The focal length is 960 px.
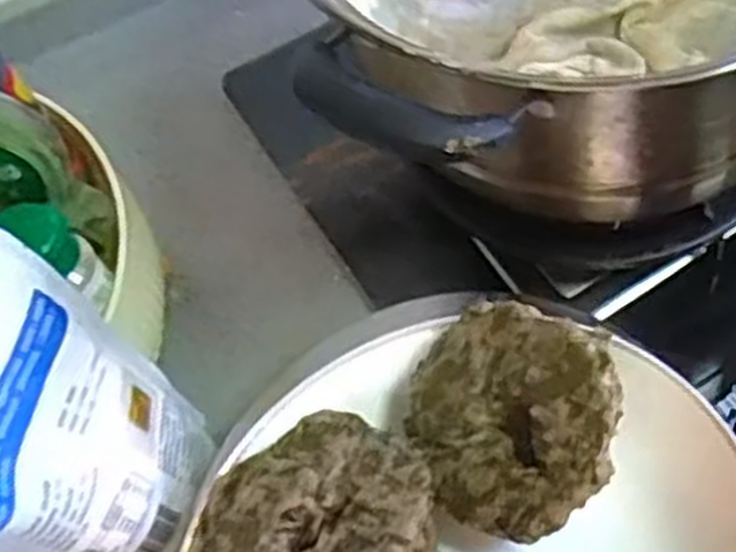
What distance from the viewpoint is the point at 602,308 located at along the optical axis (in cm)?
55.3

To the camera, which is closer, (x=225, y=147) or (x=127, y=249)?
(x=127, y=249)

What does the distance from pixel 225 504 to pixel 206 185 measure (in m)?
0.354

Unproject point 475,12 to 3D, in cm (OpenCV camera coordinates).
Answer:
(5.6, -13.4, 49.3)

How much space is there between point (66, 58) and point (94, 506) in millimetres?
411

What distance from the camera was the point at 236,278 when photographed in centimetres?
63.6

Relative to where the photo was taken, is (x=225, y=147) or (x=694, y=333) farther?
(x=225, y=147)

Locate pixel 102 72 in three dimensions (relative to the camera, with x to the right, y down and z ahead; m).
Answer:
(-0.180, -0.147, 0.771)

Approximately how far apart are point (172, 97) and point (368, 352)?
1.290 ft

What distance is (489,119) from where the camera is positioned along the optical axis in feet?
1.163

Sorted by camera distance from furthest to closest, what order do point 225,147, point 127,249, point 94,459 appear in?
1. point 225,147
2. point 127,249
3. point 94,459

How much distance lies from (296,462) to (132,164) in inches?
15.55

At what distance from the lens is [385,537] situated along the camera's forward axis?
12.90 inches

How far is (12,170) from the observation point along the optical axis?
48.9cm

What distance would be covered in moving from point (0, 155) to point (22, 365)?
0.353 ft

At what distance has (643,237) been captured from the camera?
506 millimetres

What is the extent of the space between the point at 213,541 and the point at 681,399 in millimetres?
168

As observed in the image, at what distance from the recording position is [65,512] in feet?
1.421

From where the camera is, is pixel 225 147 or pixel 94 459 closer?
pixel 94 459

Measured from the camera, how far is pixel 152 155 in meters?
0.703

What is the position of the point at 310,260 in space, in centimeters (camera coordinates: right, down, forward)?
(-3.1, -0.9, 62.5)

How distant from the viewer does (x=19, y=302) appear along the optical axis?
43.0 cm

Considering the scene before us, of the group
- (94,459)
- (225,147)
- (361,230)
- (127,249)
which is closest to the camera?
(94,459)
